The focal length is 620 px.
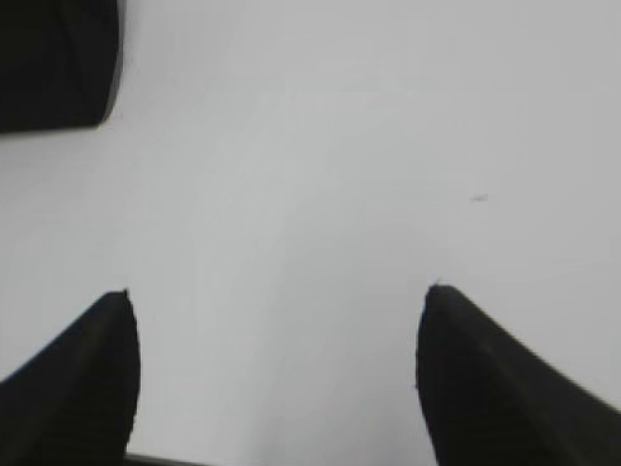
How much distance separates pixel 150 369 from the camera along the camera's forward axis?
35.0 cm

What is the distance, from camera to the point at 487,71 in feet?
1.61

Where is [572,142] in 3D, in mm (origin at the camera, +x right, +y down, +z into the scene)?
(189, -66, 457)

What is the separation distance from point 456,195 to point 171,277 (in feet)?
0.65

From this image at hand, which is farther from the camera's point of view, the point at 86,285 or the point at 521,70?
the point at 521,70

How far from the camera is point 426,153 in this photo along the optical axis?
444mm

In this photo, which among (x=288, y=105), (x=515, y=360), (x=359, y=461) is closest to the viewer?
(x=515, y=360)

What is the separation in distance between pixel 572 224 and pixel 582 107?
0.365ft

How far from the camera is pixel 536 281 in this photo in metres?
0.39

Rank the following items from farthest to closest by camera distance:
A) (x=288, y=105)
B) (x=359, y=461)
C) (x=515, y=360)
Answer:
(x=288, y=105) → (x=359, y=461) → (x=515, y=360)

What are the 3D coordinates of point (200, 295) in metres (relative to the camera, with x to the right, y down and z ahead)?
(-0.066, 0.038, 0.376)

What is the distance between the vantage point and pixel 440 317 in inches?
4.25

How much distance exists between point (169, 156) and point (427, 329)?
0.34 meters

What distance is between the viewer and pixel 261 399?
0.34 metres

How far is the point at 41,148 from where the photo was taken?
429 mm

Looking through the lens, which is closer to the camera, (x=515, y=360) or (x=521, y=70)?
(x=515, y=360)

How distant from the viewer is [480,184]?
1.419 feet

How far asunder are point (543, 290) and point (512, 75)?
18.8cm

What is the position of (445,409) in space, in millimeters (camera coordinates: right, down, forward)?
(23, 30, 109)

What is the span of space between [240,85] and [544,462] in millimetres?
430

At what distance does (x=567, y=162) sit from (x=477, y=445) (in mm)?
393

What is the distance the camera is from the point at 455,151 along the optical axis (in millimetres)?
447
